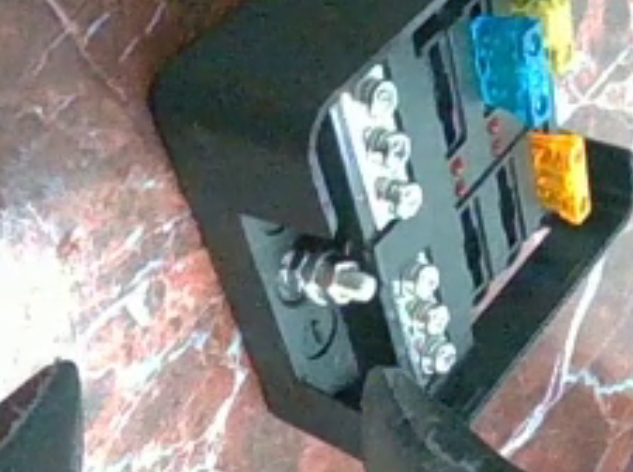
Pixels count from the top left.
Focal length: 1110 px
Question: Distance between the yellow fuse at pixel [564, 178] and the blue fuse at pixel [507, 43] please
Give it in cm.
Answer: 4.0 cm

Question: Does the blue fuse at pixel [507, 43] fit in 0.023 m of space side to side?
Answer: yes

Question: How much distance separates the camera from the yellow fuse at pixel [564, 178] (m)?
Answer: 0.211 m

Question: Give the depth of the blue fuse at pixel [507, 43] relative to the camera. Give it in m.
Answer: 0.182 m

